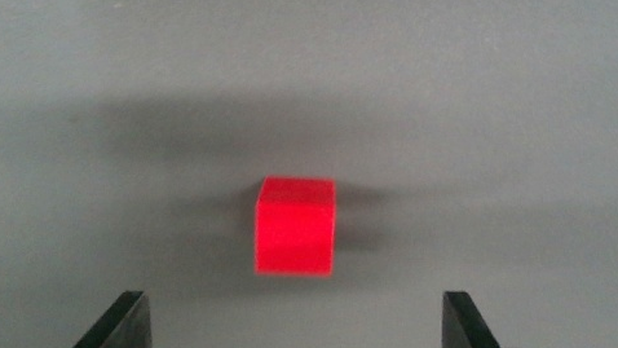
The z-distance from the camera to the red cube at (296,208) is 22.1 cm.
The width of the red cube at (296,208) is 3.5 cm.
